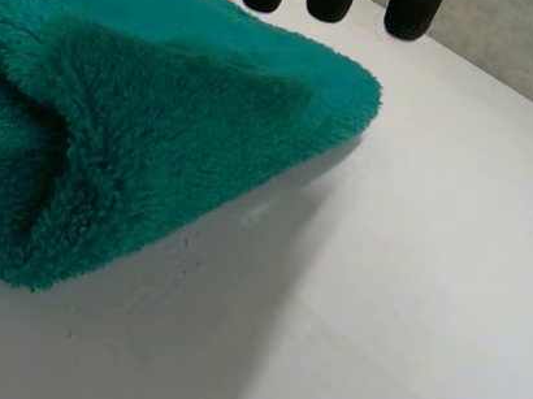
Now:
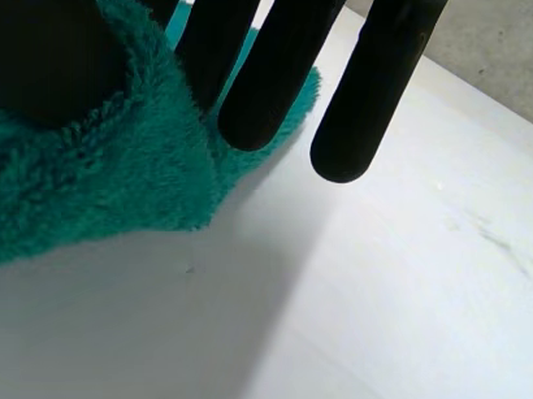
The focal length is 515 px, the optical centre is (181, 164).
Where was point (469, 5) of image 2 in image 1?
out of view
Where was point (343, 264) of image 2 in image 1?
[457, 326]
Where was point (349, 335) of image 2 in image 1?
out of view
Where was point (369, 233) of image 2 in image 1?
[477, 290]
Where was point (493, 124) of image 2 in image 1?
out of view
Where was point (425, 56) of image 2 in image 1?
[499, 81]
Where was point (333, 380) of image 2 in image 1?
out of view
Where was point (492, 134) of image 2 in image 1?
out of view
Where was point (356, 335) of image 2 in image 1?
out of view
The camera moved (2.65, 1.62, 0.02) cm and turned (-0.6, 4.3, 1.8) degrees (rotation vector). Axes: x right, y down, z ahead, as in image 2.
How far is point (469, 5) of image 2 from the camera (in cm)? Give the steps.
In image 1: out of view, so can't triangulate
Estimated depth ≈ 56.5 cm
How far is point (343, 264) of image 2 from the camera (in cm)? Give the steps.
In image 1: (457, 326)
Lens distortion: small
Corrected for the turn = (457, 326) rotated by (0.6, -4.3, -1.8) degrees = (413, 307)
Disparity in x = 413 − 343 = 70 px
Pixels from centre = 413 − 181 = 232 px
Depth = (focal length × move right − pixels from centre × move ahead) / disparity = (515 × 2.65 − 232 × 0.02) / 70 = (1364.75 − 4.64) / 70 = 1360.11 / 70 = 19.4 cm
